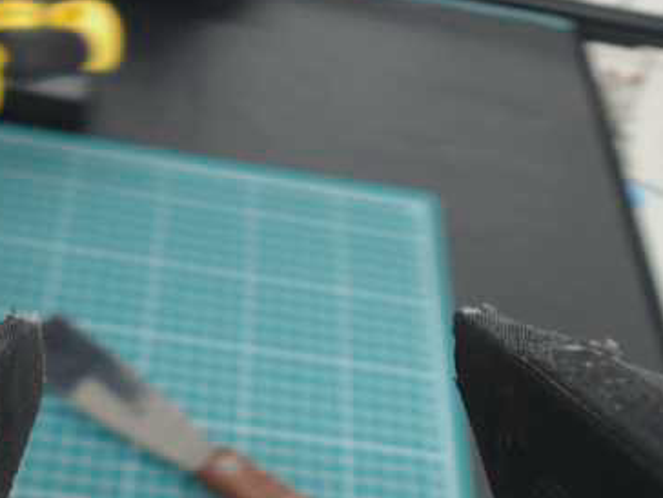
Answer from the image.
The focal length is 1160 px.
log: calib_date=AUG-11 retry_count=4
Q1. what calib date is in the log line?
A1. AUG-11

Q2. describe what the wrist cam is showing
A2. A blurry close view past two dark gripper fingers of a bladed hand tool lying on a teal grid mat, with a dark surface behind it and something yellow and black at the top left.

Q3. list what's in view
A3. A teal gridded mat, a flat-bladed tool with a brown handle, a yellow and black object, a dark surface and two dark gripper fingers.

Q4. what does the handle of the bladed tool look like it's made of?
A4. Brown wood, by the look of it

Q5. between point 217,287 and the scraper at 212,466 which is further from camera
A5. Point 217,287.

